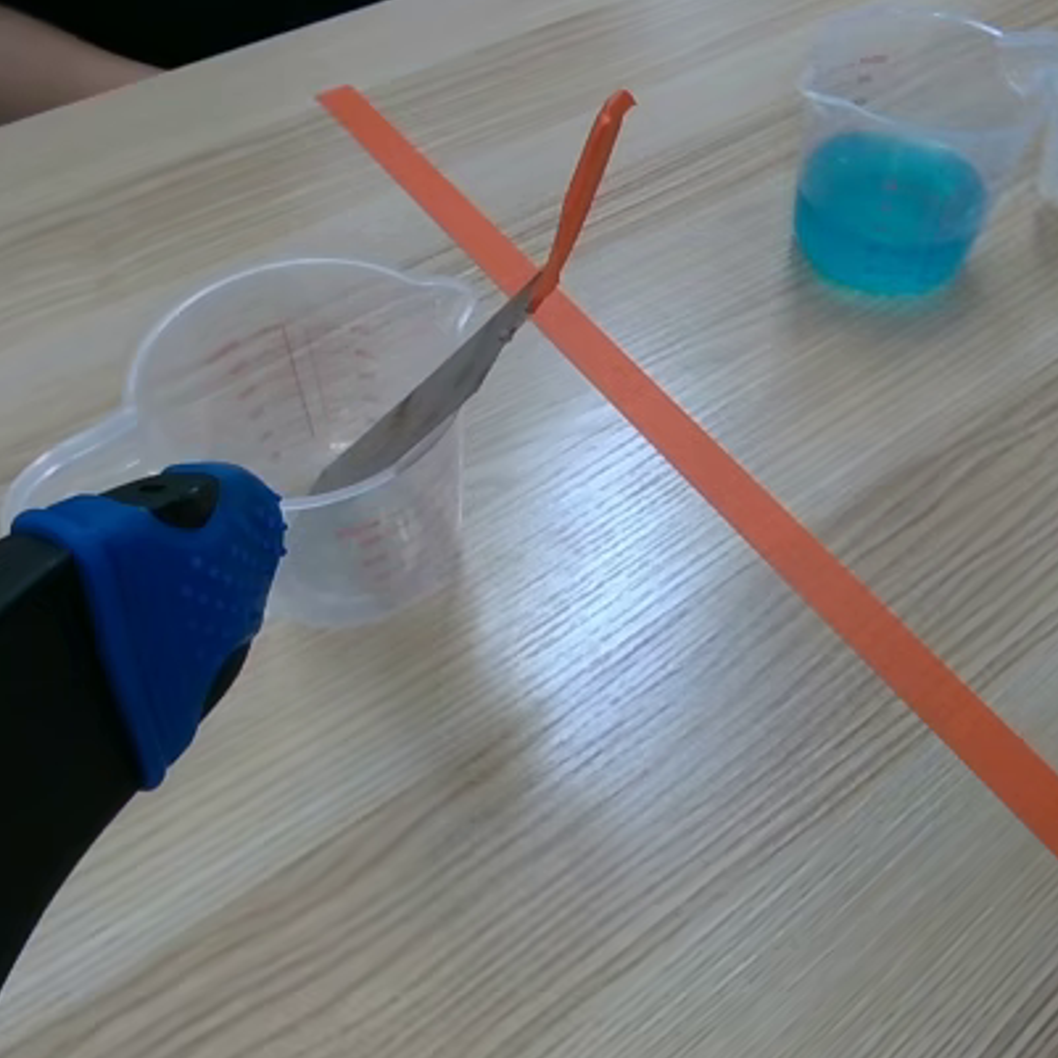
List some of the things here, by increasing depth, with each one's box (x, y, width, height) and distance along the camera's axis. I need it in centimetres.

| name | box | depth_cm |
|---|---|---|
| clear plastic measuring cup | [3, 259, 472, 366] | 32.9 |
| blue liquid | [794, 132, 193, 164] | 40.4 |

